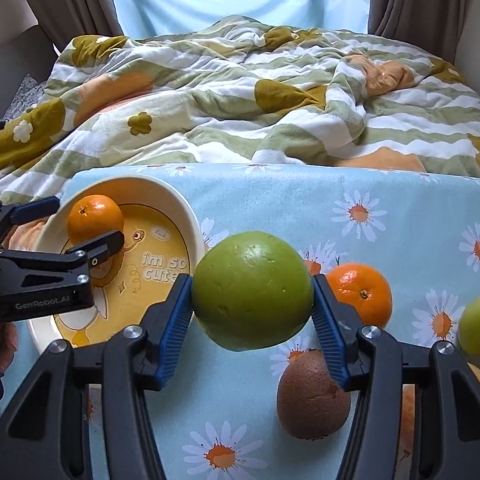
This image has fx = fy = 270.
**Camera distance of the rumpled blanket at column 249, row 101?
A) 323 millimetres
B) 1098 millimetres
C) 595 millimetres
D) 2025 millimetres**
C

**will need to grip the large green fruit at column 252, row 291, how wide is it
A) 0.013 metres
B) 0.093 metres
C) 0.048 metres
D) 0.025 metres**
C

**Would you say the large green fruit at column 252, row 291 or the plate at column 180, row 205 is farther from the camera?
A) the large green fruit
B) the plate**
B

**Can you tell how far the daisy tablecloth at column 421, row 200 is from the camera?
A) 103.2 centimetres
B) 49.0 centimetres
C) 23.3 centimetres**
C

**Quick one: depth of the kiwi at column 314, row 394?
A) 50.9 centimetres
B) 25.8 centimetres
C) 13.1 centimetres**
C

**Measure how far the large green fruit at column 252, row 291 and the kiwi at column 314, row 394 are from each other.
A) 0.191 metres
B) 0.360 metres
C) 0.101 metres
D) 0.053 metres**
C

